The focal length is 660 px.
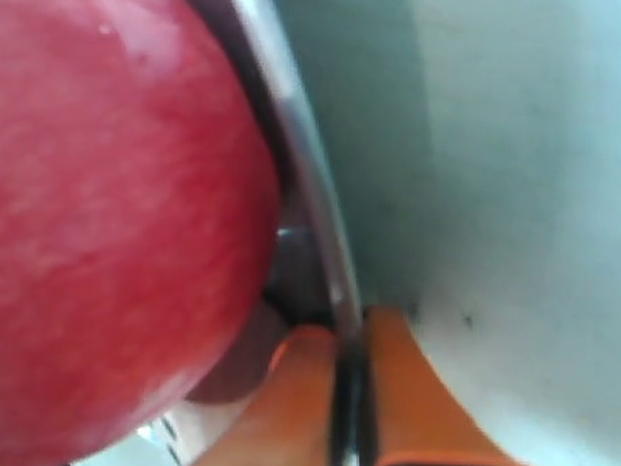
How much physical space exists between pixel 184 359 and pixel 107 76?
0.134ft

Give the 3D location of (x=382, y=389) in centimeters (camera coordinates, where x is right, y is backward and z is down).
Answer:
(1.0, -8.9, 2.1)

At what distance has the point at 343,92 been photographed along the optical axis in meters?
0.121

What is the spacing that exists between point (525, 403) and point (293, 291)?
0.048 meters

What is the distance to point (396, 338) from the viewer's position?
0.103 meters

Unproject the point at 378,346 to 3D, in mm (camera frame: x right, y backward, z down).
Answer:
(10, -100, 17)

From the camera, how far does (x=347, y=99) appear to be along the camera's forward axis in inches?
4.75

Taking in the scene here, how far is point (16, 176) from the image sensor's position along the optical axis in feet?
0.273

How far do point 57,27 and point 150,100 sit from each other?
0.047ft

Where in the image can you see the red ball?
(74, 197)

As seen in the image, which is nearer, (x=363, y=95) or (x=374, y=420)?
(x=374, y=420)

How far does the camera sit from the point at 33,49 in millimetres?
85

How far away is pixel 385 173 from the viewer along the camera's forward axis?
12.3 cm

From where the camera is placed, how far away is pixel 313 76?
0.408ft

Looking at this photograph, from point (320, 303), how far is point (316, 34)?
49 mm

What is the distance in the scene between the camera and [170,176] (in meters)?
0.092

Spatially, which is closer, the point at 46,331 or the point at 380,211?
the point at 46,331

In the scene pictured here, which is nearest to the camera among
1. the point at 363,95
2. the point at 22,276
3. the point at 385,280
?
the point at 22,276
